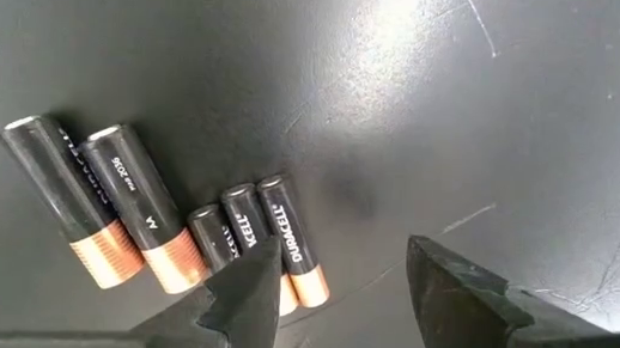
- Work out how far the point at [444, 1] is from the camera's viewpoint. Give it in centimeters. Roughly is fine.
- 11 centimeters
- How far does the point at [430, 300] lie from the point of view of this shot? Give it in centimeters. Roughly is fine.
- 9 centimeters
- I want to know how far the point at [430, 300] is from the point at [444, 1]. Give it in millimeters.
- 83 millimeters
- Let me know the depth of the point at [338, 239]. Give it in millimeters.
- 131 millimeters
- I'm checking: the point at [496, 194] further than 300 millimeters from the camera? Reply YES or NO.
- NO
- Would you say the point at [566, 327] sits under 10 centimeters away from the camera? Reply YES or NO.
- YES
